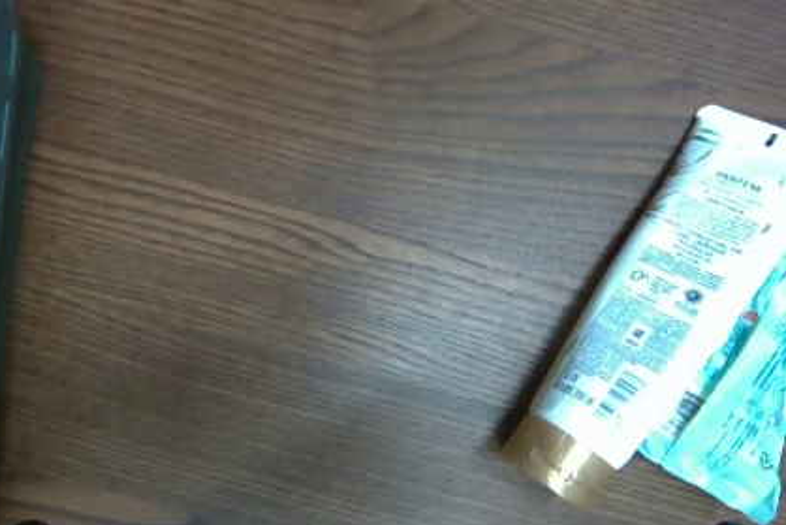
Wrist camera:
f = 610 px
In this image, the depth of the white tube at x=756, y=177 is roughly 11.4 in.
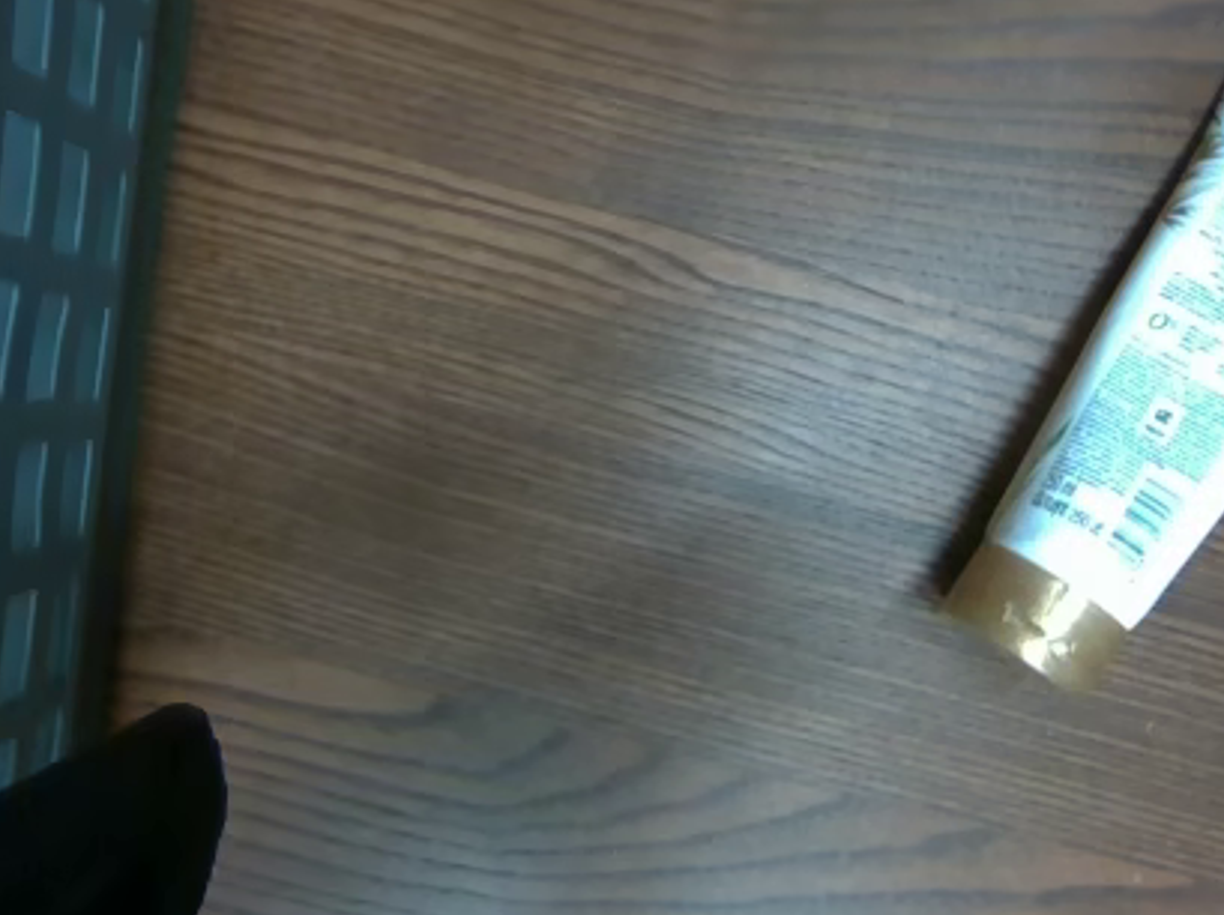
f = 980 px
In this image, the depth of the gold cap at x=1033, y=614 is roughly 10.6 in.
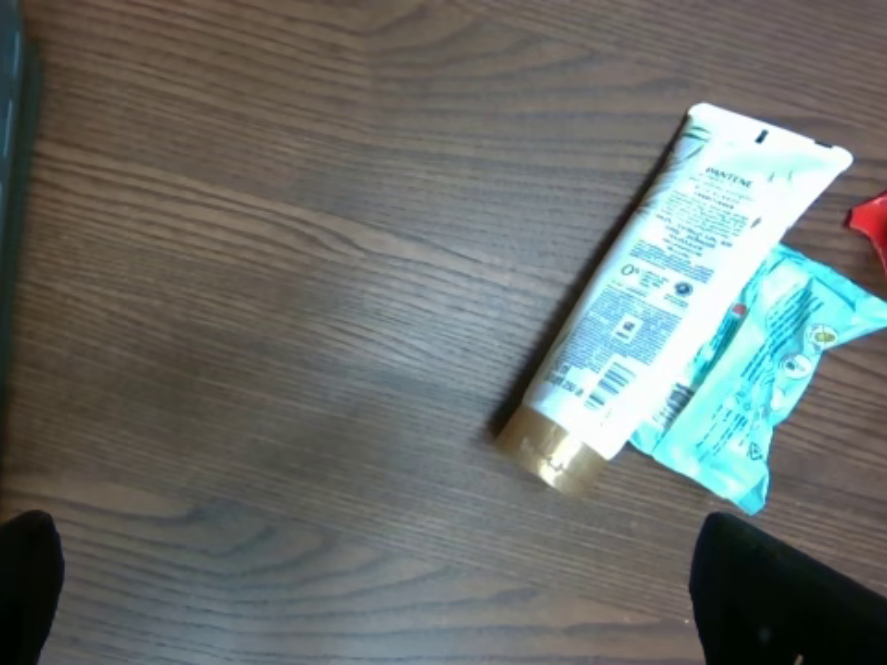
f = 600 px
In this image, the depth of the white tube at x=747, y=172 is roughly 11.4 in.
